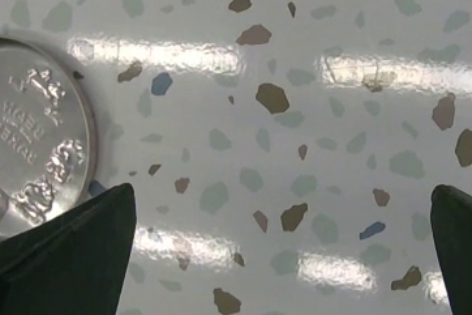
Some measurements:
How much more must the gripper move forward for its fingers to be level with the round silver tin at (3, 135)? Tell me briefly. Around 135 mm to go.
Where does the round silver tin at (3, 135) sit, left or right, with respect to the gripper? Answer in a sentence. I'd say left.
